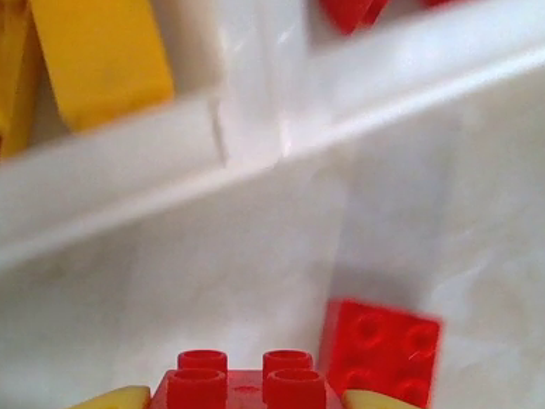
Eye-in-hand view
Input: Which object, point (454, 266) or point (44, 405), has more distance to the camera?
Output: Point (454, 266)
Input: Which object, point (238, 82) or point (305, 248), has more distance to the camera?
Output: Point (305, 248)
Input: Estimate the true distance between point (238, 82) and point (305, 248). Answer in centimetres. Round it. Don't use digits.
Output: Seven centimetres
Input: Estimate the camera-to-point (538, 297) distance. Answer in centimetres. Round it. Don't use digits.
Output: Nineteen centimetres
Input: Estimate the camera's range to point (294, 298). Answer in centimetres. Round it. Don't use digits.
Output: Eighteen centimetres
